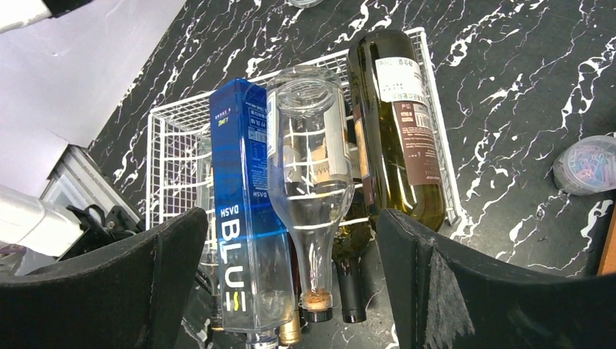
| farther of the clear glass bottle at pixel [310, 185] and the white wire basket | the white wire basket |
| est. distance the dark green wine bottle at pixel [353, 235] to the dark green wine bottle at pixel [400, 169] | 138 millimetres |
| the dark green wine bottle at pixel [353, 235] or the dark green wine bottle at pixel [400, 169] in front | the dark green wine bottle at pixel [400, 169] |
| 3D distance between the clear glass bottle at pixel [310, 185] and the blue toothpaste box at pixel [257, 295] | 121 millimetres |
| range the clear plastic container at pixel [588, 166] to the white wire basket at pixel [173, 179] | 520 millimetres |
